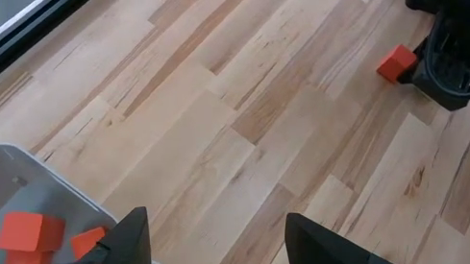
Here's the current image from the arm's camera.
Operator: i wonder if the red block near (x=33, y=230) is wider than 1.7 centimetres
Robot: Yes
Operator: Length of the red block near (x=33, y=230) (longest side)? Use a full sentence.
Robot: Taking its longest dimension, the red block near (x=33, y=230) measures about 5.5 centimetres.
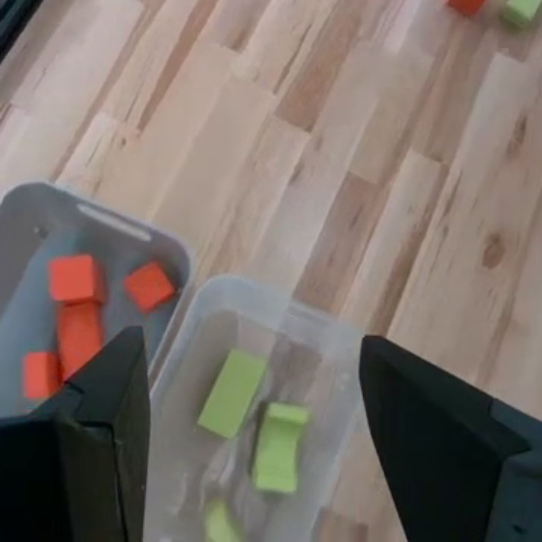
Operator: i wonder if the lime green block near (x=241, y=374) is wider than 6 centimetres
Robot: No
Operator: Length of the lime green block near (x=241, y=374) (longest side)? Use a full sentence.
Robot: Taking its longest dimension, the lime green block near (x=241, y=374) measures about 6.4 centimetres.
